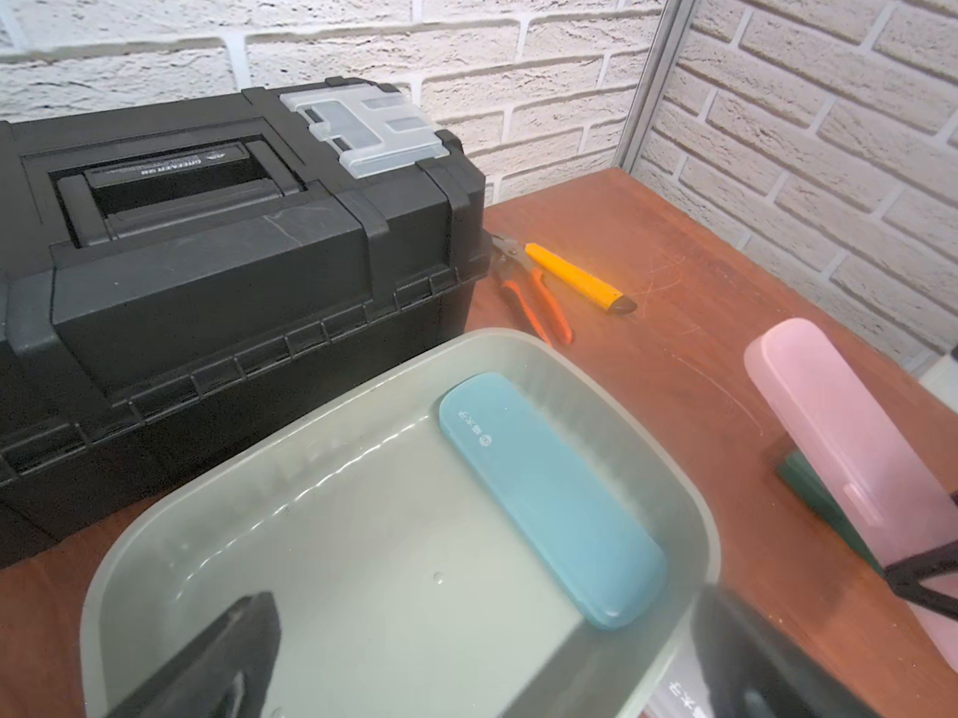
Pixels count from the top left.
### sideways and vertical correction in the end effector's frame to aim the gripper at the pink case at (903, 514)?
Right: 244 mm, down: 111 mm

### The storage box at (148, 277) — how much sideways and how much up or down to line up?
Left: 182 mm, up: 13 mm

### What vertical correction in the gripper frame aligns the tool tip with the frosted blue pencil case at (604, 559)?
Down: 190 mm

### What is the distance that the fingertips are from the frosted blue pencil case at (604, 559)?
~269 mm

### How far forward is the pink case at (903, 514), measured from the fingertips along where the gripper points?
~133 mm

